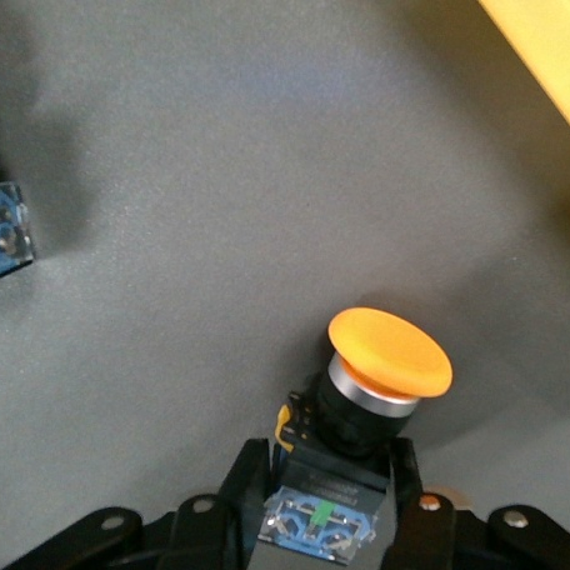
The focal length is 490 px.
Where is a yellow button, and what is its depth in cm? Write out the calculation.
Pixel: (394, 359)
Edges: (330, 326), (449, 385)
Apparent size = sqrt((449 - 330)**2 + (385 - 326)**2) = 133 px
Real size ~ 3.9 cm
Depth = focal length * real size / apparent size = 490 * 3.9 / 133 = 14.4 cm
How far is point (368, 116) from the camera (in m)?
0.14
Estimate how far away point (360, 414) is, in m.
0.14
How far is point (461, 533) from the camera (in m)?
0.11
